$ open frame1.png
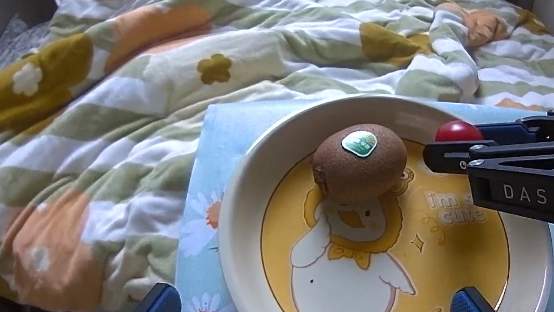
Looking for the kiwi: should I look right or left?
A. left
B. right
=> B
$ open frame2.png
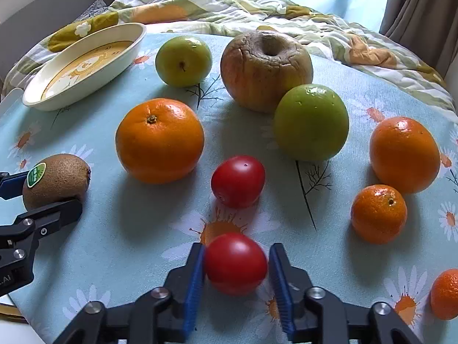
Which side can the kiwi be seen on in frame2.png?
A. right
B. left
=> B
